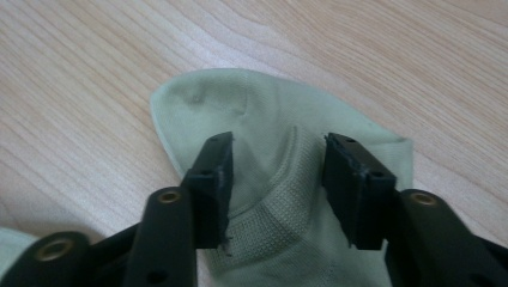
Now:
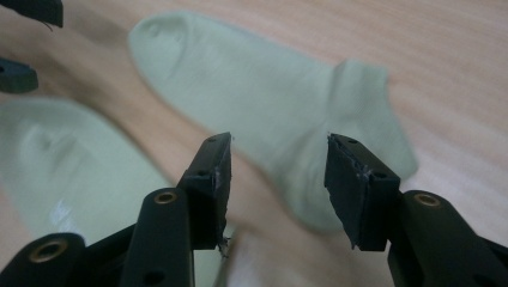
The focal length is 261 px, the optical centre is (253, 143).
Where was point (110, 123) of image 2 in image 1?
hidden
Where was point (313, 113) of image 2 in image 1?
hidden
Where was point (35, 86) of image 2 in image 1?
moved
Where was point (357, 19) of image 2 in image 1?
[485, 115]
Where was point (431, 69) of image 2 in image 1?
out of view
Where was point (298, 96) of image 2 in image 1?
hidden
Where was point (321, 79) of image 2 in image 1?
hidden
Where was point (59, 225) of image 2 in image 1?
out of view
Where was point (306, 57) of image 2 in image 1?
[418, 168]
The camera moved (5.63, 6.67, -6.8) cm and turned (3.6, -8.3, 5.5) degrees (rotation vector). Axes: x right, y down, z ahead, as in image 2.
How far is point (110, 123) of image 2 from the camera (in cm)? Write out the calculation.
Match in image 1: hidden, so can't triangulate
Depth ≈ 17.3 cm
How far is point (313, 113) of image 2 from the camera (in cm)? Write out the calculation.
Match in image 1: hidden, so can't triangulate
Depth ≈ 15.8 cm
